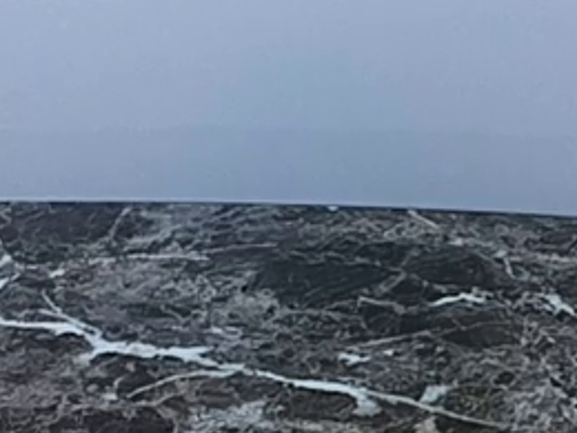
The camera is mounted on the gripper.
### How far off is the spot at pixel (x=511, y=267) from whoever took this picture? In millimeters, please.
Around 388 millimeters.

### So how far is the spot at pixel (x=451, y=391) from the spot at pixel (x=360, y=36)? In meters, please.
Around 0.231 meters.

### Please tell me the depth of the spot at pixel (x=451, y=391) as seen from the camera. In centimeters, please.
Around 30.7 centimeters.

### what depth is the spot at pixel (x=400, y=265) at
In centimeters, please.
Around 39.7 centimeters.

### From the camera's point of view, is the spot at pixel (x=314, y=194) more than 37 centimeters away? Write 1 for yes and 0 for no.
1

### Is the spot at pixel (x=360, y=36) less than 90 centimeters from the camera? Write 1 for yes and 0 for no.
1

